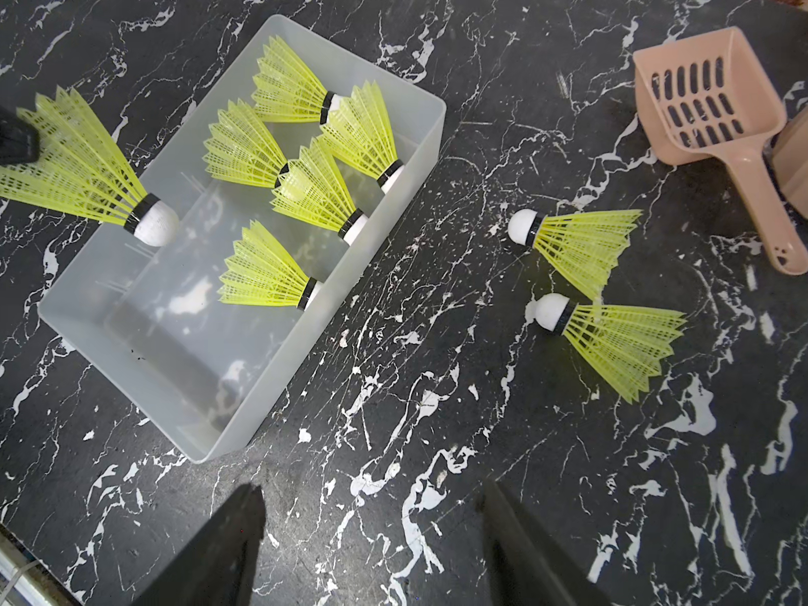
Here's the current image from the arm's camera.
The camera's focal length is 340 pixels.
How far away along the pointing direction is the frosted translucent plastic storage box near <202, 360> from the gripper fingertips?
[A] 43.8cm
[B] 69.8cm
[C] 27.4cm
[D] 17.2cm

D

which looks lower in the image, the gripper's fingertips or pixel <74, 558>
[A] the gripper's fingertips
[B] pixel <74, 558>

B

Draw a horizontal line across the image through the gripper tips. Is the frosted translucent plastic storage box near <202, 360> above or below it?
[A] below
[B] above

B

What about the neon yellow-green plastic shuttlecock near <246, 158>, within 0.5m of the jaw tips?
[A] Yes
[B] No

A

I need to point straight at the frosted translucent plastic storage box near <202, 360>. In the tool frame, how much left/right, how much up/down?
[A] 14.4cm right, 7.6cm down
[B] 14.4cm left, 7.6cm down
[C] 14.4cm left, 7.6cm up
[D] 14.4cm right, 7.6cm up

B

